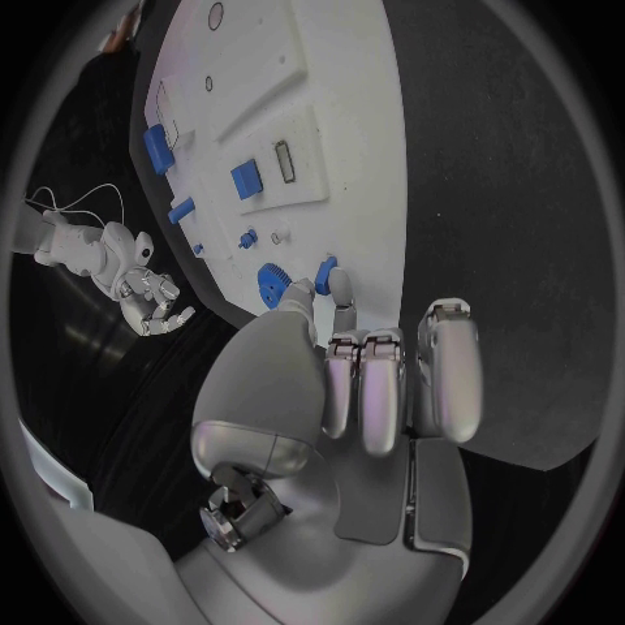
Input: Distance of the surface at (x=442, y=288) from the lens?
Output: Close to 10.4 centimetres.
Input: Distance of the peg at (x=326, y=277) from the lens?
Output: Close to 13.1 centimetres.
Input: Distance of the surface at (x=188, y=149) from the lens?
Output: Close to 15.2 centimetres.
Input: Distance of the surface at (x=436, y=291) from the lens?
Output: Close to 10.8 centimetres.
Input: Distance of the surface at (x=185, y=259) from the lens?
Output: Close to 44.1 centimetres.
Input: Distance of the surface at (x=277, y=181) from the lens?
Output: Close to 11.7 centimetres.
